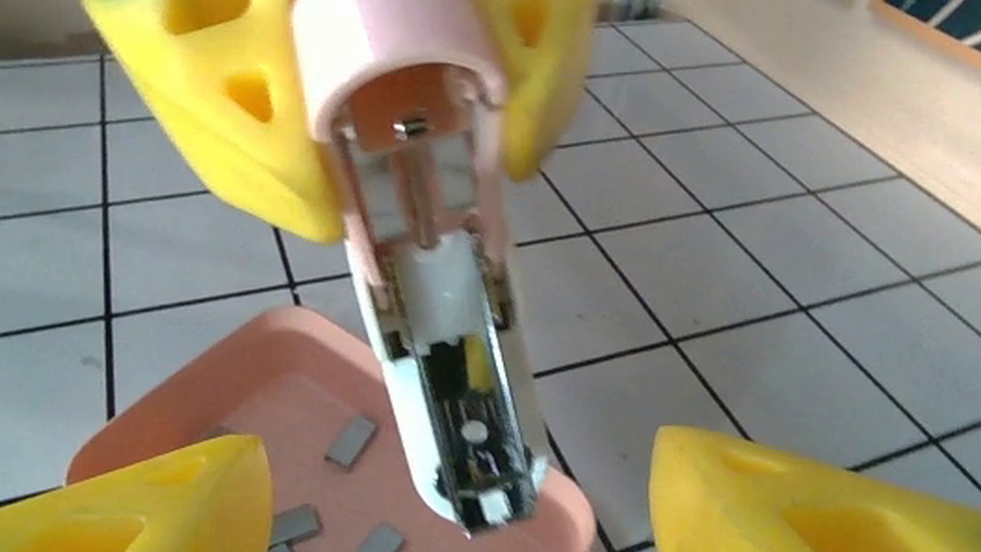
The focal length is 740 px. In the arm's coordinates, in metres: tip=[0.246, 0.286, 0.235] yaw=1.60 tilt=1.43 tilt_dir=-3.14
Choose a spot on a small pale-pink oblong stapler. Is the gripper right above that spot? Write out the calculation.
Small pale-pink oblong stapler: at (424, 305)
Where the gripper would land: below the picture
Gap right in the picture ≈ -0.005 m
Gap up in the picture ≈ 0.034 m
Picture right, in the arm's axes = (cos(yaw), sin(yaw)) = (cos(1.60), sin(1.60)) = (-0.029, 1.000)
Picture up, in the arm's axes = (-sin(yaw), cos(yaw)) = (-1.000, -0.029)
Move = gap right · picture right + gap up · picture up = -0.005 · (-0.029, 1.000) + 0.034 · (-1.000, -0.029) = (-0.034, -0.006) m
New position = tip + move = (0.246, 0.286) + (-0.034, -0.006) = (0.212, 0.280) m
Length of the move = √((-0.034)² + (-0.006)²) = 0.035 m
Lined up (within 0.02 m)? 0.035 ≥ 0.02, so no
